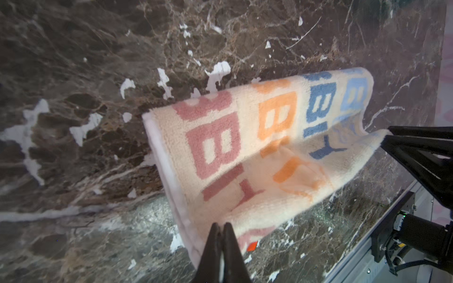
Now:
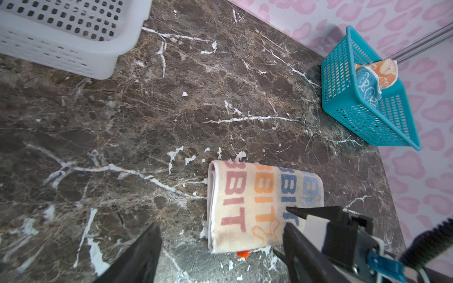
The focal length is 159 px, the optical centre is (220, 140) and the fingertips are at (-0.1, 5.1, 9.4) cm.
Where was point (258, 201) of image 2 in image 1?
[265, 153]
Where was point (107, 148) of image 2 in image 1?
out of view
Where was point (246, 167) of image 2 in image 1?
[234, 100]
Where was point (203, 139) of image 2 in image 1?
[106, 60]
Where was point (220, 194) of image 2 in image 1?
[189, 186]
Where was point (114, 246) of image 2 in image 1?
out of view
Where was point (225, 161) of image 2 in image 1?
[178, 105]
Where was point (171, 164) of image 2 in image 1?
[33, 159]
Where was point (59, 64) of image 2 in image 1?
out of view
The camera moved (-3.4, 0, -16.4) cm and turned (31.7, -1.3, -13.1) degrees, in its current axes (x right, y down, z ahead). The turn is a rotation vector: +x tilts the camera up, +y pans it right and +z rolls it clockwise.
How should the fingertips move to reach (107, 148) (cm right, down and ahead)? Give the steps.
In image 1: out of view, so can't triangulate
Depth: about 21.1 cm
Right of the camera: about -15.0 cm
Down from the camera: about 0.9 cm
From the fingertips = (right, down, depth) - fingertips = (-15.0, 0.9, 21.1) - (-0.1, 5.1, 9.4) = (-14.9, -4.2, 11.7) cm
If I closed now, would that point be between the fingertips? no
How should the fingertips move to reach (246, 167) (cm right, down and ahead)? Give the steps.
In image 1: (234, 100)
Lens distortion: small, but non-square pixels can throw off triangulation
Depth: about 27.3 cm
Right of the camera: about 4.5 cm
Down from the camera: about 4.2 cm
From the fingertips = (right, down, depth) - fingertips = (4.5, 4.2, 27.3) - (-0.1, 5.1, 9.4) = (4.6, -0.9, 17.9) cm
If I closed now, would that point be between the fingertips? no
